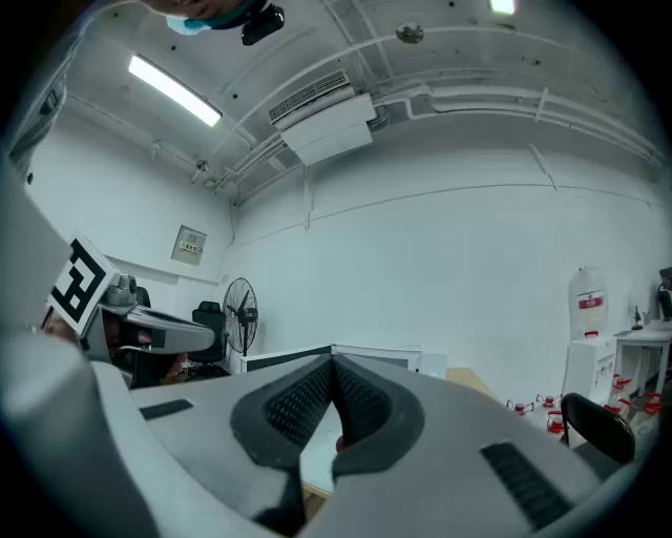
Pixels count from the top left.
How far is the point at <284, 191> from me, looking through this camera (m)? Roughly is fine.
2.14m
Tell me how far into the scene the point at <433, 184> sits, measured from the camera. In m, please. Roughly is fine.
1.16m
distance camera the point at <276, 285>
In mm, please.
1714mm
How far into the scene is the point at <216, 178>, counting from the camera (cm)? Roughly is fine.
196cm
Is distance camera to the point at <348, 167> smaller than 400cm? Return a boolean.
true
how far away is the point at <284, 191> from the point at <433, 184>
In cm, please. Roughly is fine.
194cm
